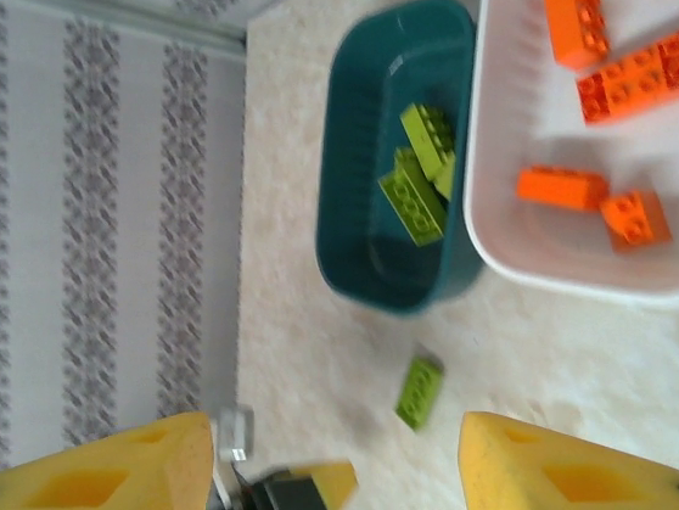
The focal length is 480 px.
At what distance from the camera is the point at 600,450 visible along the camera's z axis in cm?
7.3

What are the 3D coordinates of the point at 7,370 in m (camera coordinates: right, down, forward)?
(-0.443, 0.155, 0.627)

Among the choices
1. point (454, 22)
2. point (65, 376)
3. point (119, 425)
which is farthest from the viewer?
point (119, 425)

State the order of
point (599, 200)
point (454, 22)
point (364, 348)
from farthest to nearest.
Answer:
point (364, 348), point (454, 22), point (599, 200)

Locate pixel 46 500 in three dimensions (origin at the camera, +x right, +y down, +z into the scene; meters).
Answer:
(-0.040, 0.033, 0.063)

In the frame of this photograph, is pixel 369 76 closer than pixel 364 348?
Yes

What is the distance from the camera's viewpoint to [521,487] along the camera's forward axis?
0.066 meters

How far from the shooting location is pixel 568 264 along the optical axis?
1.034 feet

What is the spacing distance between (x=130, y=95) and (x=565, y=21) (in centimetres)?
60.0

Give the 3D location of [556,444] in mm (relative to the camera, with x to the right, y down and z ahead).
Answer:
(34, 30, 75)

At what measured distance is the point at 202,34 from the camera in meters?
0.728

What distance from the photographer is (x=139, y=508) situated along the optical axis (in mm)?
61

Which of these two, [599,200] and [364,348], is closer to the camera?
[599,200]

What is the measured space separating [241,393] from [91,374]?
0.726 ft

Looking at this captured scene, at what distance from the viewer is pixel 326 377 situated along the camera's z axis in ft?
1.878

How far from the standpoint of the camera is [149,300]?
0.735m

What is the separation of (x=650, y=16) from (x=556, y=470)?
0.327m

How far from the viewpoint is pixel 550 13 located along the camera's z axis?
311 mm

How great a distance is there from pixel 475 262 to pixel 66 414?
62.2cm

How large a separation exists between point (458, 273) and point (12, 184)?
585 millimetres

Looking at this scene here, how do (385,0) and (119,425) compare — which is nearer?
(385,0)

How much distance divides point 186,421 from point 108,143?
69.6 cm

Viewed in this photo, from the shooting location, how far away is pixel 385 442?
0.493m
